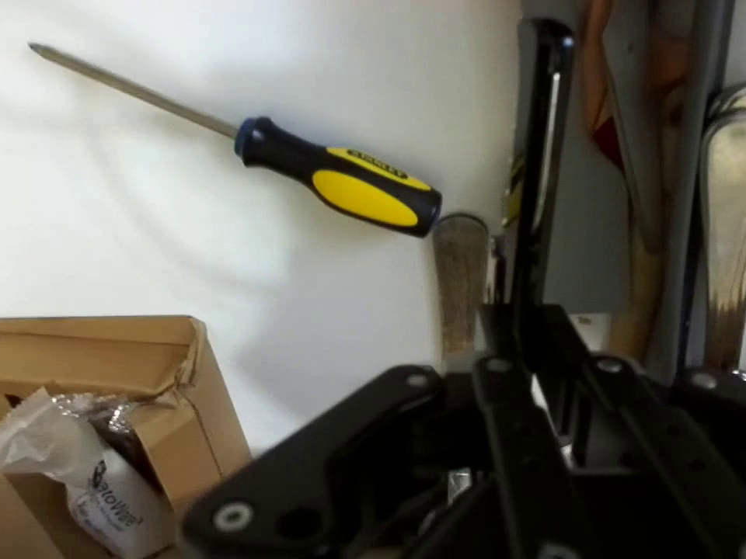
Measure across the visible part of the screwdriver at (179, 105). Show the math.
Physical size ~ 19.0 cm
Endpoints: (40, 44), (435, 219)
Size in the image = sqrt((435 - 40)**2 + (219 - 44)**2) = 432 px
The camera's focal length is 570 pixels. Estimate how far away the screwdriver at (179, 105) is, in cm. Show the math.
Distance from the camera = focal length * physical size / size in the image = 570 * 19.0 / 432 = 25.1 cm
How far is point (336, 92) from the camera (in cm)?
24.7
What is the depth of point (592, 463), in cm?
12.0
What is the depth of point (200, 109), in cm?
25.9
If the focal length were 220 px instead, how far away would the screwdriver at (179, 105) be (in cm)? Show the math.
Distance from the camera = focal length * physical size / size in the image = 220 * 19.0 / 432 = 9.7 cm
